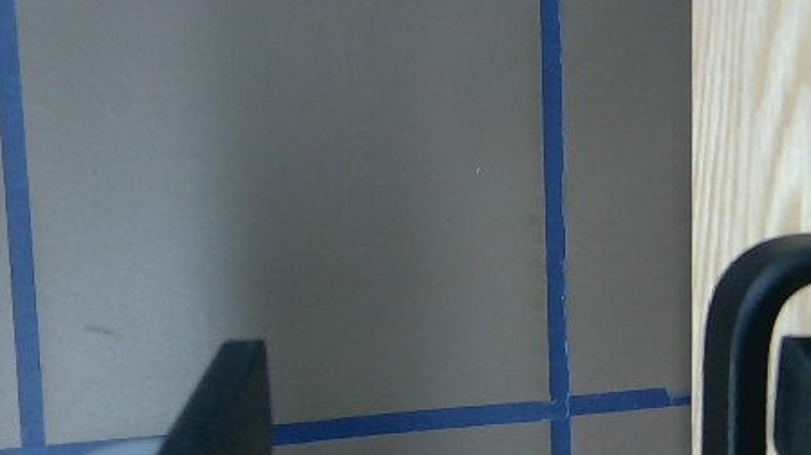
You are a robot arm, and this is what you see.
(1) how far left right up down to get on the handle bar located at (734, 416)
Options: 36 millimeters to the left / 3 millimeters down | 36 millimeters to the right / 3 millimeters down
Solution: 36 millimeters to the right / 3 millimeters down
